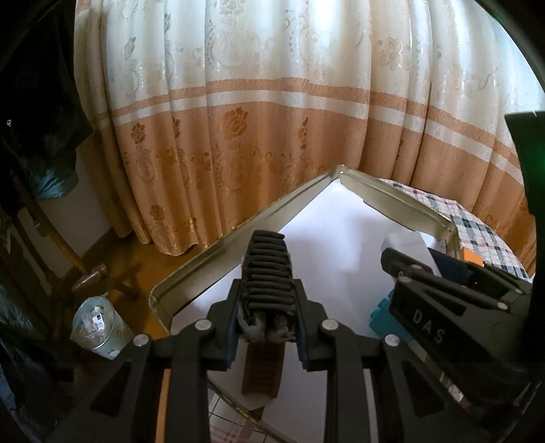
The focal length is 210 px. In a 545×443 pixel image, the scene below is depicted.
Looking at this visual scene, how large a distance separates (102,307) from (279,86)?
879 millimetres

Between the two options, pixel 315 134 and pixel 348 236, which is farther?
pixel 315 134

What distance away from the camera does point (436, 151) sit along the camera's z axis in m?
0.305

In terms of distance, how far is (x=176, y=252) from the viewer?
926 millimetres

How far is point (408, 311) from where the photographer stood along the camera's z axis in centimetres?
6.8

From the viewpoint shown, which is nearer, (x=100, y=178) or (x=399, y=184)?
(x=399, y=184)

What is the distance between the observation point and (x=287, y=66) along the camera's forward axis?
31.7cm

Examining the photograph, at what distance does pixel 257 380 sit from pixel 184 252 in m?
0.965

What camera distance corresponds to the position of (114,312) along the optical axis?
0.554 metres

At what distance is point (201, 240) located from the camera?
0.781 meters

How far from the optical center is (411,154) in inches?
13.55

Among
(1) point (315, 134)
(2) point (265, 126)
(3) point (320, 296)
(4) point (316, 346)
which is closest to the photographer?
(4) point (316, 346)

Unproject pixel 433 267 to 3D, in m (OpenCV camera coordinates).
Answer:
(0.132, 0.027, 0.124)

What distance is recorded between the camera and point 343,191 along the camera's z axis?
280 mm

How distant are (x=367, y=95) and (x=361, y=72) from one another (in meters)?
0.052

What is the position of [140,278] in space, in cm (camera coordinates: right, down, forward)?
(-61.4, 22.1, 86.8)

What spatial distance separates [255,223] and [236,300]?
95 millimetres

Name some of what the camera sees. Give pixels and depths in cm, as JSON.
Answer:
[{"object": "tray liner", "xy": [334, 239], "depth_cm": 22.1}, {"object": "black ribbed clip", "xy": [269, 266], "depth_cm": 11.0}, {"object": "brown ribbed block", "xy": [262, 371], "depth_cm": 10.9}, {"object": "bin", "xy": [99, 327], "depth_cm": 48.1}]
